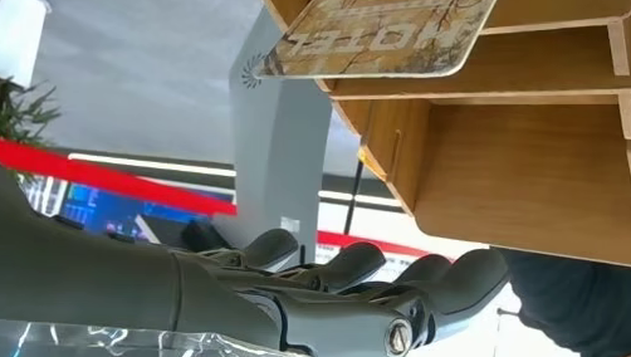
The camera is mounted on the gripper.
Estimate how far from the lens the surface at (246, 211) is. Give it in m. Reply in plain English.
The surface at (246, 211) sits about 1.27 m away.

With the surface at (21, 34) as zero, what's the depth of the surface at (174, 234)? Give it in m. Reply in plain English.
Approximately -1.49 m.

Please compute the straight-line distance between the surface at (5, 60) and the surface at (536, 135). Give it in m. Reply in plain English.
It comes to 2.99 m.

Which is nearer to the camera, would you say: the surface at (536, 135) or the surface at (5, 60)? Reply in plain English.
The surface at (536, 135) is closest.

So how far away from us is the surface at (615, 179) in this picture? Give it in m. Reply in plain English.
The depth is 0.21 m.

